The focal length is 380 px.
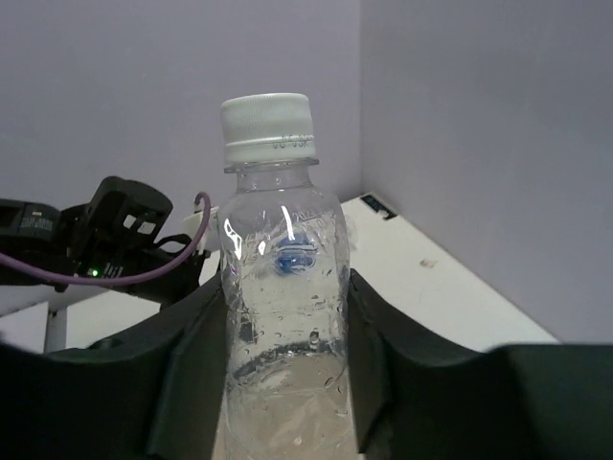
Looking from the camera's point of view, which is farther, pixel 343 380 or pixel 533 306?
pixel 533 306

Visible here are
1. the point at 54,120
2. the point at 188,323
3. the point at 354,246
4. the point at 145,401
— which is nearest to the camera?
the point at 145,401

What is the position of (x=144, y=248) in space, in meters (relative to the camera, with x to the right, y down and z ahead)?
(-0.172, 0.014, 0.394)

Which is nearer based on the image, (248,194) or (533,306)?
(248,194)

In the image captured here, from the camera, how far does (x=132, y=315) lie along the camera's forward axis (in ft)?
2.24

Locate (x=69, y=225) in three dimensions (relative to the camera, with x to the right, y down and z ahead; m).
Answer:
(-0.242, -0.010, 0.380)

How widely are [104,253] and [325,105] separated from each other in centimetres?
55.5

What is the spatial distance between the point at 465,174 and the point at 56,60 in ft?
2.15

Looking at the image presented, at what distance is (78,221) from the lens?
1.243ft

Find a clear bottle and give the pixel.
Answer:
(283, 249)

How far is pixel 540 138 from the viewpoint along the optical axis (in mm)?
483

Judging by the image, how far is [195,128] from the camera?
0.69 metres

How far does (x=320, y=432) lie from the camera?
0.13 m

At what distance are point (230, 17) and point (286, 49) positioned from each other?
115mm

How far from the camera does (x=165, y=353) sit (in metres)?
0.07

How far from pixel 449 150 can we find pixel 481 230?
14.5cm

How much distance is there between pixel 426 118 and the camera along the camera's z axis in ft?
2.17

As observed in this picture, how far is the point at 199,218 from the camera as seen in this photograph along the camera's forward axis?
47.0 centimetres
